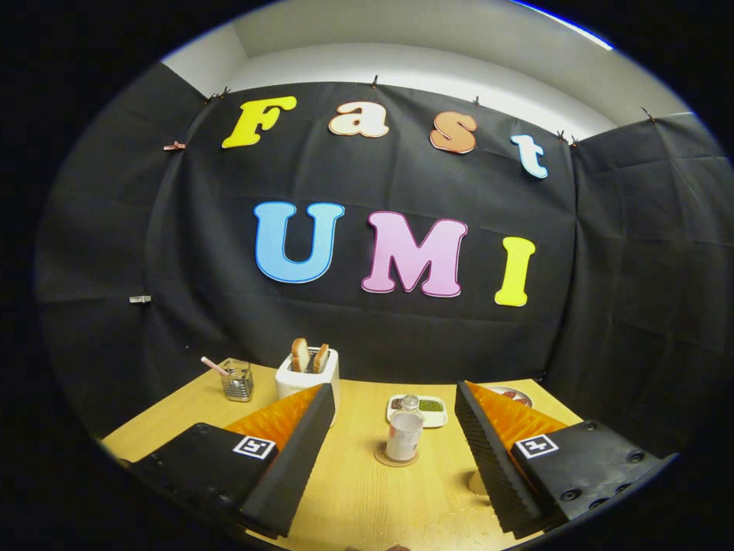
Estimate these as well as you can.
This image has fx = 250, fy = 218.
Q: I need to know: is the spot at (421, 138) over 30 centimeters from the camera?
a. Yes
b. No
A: a
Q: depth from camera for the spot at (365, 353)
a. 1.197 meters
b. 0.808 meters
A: b
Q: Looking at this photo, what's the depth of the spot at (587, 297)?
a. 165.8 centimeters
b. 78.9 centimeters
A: b
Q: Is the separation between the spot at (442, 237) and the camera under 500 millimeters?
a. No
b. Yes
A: a
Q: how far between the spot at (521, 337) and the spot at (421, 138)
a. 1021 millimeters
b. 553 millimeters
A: a
